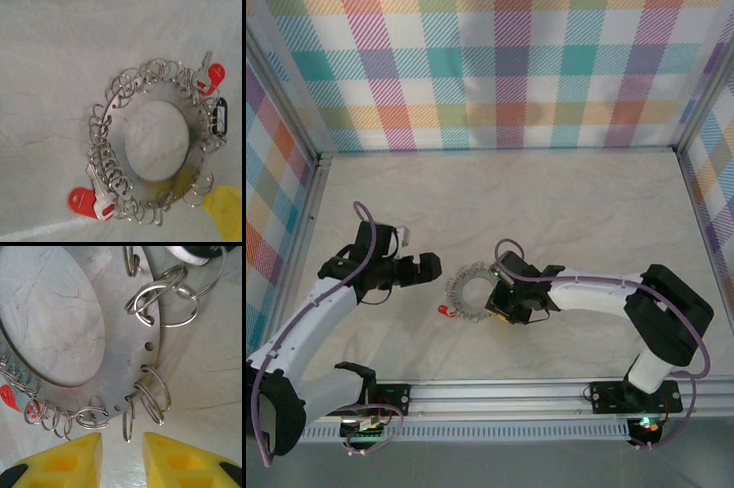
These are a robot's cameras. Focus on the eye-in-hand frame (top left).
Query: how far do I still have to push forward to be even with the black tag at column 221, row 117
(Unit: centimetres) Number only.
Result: 19.0
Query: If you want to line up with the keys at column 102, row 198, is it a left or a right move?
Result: right
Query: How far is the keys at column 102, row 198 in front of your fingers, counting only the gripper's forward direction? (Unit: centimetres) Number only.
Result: 9.7
